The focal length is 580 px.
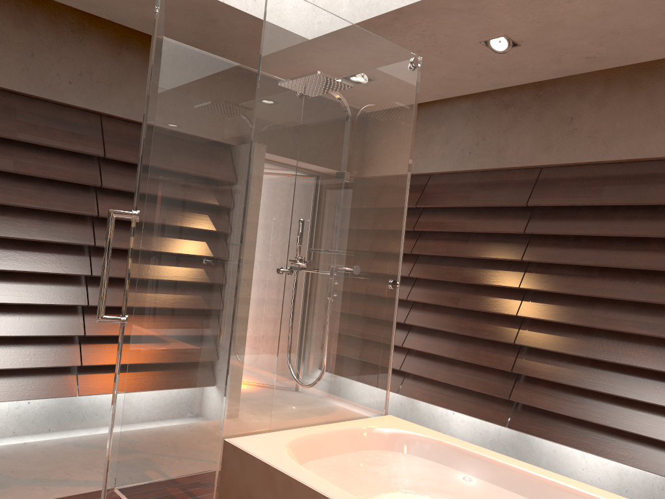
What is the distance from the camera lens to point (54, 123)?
3.52m

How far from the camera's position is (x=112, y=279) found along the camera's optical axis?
12.5 feet

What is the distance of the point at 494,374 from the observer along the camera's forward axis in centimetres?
407

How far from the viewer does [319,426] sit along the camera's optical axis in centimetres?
238

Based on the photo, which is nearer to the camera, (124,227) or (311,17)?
(311,17)

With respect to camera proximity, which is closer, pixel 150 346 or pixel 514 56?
pixel 150 346

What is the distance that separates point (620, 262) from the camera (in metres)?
3.45

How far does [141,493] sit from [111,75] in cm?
255

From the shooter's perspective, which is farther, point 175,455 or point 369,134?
point 175,455

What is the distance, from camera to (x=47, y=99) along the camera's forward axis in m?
3.49

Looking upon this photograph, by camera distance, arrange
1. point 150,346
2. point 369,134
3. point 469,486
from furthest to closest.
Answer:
1. point 150,346
2. point 369,134
3. point 469,486

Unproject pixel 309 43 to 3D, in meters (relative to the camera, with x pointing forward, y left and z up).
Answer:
(2.30, 0.09, 0.82)

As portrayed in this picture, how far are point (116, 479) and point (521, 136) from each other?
10.9 ft

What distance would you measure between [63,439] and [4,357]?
59 centimetres

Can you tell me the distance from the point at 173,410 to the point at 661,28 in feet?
10.2

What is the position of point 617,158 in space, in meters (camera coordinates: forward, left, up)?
(3.59, -1.78, 0.56)

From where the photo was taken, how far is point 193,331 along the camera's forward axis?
2998mm

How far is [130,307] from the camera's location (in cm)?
233

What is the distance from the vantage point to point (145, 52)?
3871mm

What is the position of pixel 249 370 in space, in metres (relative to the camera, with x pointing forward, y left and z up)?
(2.18, 0.31, -0.46)

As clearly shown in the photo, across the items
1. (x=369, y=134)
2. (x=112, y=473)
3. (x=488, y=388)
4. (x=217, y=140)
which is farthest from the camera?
(x=488, y=388)

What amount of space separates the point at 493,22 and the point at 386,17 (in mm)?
554

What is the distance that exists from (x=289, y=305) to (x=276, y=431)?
0.50 meters
